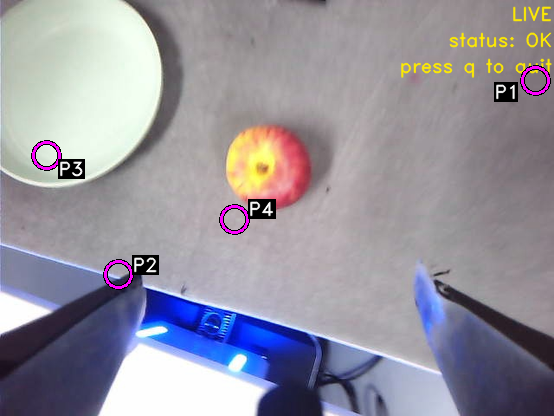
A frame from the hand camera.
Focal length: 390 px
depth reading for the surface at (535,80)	35.0 cm
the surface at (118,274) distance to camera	37.1 cm
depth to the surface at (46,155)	39.5 cm
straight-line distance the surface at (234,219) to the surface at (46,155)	20.4 cm
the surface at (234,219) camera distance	36.7 cm
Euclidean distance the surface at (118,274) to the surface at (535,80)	42.2 cm
